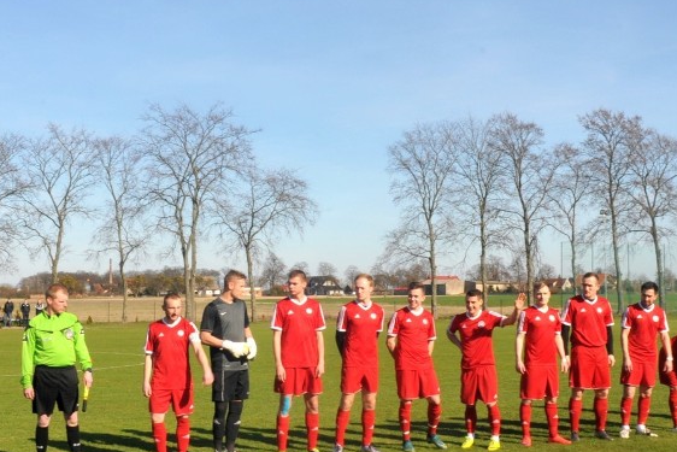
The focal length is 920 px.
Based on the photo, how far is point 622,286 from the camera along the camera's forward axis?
182ft

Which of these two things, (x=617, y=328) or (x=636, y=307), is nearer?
(x=636, y=307)

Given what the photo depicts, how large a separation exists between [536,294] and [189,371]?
4340 millimetres

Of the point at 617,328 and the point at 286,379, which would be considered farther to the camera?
the point at 617,328

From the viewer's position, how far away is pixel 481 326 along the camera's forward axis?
11.3m

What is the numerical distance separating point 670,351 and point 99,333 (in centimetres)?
3703

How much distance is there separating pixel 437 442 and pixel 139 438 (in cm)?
396

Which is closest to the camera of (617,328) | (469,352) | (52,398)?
(52,398)

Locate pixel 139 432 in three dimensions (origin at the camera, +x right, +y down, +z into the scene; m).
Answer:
(-2.78, 2.88, 12.61)

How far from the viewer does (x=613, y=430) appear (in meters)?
12.5

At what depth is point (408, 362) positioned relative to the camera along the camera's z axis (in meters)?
11.1

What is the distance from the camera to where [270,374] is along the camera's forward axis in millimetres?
22016

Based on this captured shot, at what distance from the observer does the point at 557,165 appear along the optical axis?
190 ft

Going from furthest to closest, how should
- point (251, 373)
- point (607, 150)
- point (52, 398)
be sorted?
point (607, 150) → point (251, 373) → point (52, 398)

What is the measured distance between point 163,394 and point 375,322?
260 centimetres

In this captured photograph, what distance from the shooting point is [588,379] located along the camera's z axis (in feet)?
38.8

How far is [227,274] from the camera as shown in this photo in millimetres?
10029

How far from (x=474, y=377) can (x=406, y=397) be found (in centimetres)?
87

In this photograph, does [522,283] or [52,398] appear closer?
[52,398]

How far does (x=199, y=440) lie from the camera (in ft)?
39.1

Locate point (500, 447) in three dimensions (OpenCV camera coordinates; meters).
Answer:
(1.95, 2.68, 11.21)

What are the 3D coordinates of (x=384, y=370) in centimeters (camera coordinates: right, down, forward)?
(116, 365, 2322)

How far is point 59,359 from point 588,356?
653 centimetres
